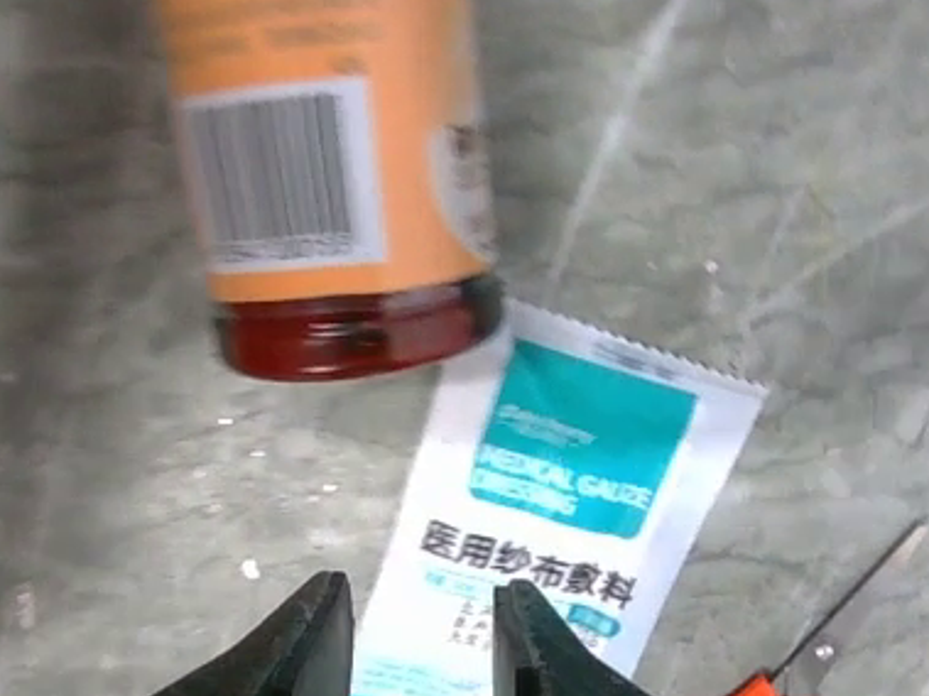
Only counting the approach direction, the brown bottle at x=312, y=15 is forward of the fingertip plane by 34mm.
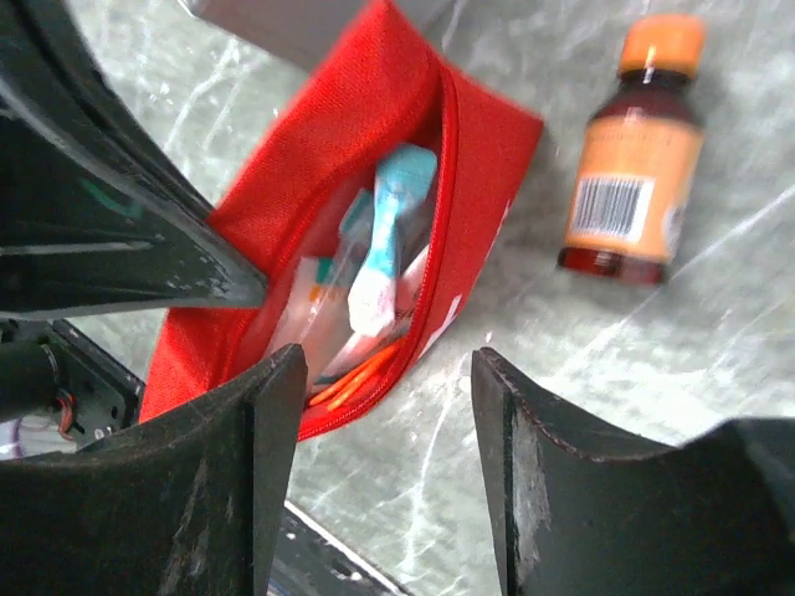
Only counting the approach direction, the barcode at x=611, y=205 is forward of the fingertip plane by 61mm.
